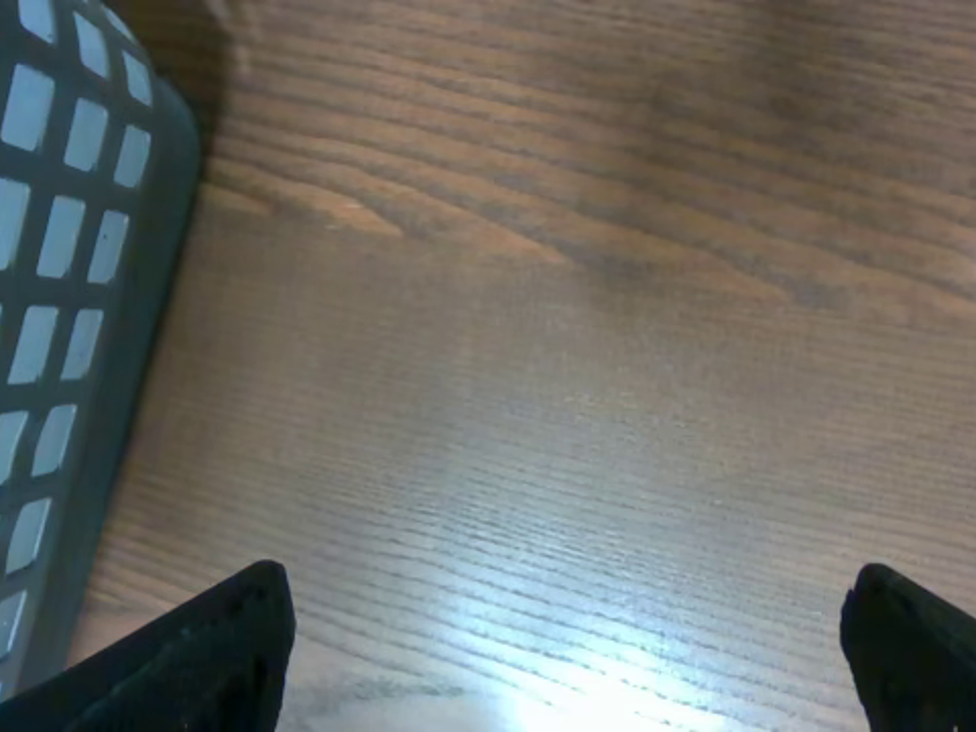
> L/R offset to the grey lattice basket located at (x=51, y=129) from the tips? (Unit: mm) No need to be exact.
left: 155 mm
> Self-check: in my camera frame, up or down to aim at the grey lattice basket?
up
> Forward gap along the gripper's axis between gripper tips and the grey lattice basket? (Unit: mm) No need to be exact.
139 mm
